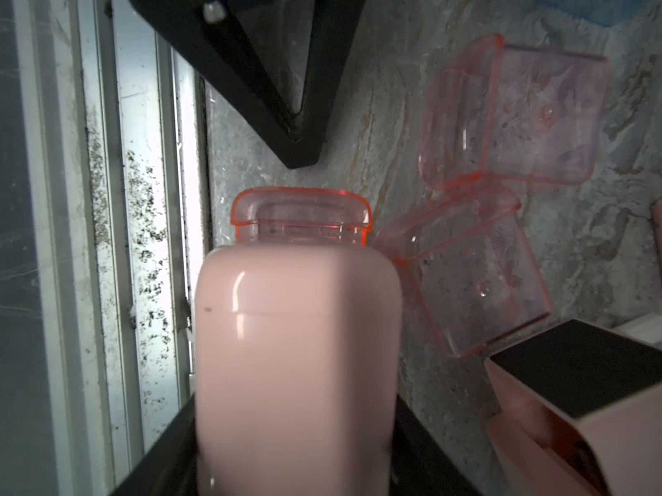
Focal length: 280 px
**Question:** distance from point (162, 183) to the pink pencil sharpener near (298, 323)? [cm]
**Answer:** 11.3 cm

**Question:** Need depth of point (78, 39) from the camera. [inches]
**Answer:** 4.6 in

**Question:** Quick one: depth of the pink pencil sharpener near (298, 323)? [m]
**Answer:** 0.059 m

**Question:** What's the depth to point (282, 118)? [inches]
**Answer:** 4.4 in

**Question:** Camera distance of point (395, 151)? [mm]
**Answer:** 142 mm

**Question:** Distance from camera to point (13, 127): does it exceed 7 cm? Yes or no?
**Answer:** Yes

